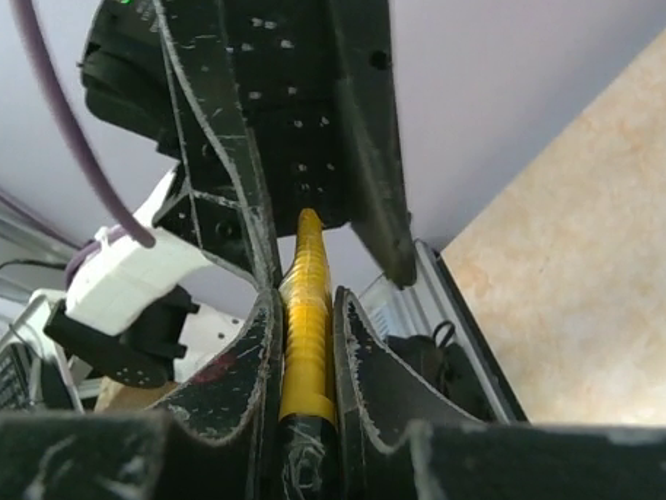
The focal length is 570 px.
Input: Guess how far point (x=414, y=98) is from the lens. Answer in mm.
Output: Roughly 747 millimeters from the viewpoint.
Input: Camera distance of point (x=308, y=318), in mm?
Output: Depth: 119 millimeters.
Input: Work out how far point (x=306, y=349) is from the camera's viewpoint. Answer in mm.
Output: Roughly 104 millimeters.
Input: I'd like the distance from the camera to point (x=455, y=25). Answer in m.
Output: That's 0.70 meters.
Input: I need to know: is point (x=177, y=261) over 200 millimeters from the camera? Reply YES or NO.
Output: YES
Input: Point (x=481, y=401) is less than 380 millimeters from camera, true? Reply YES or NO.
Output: NO
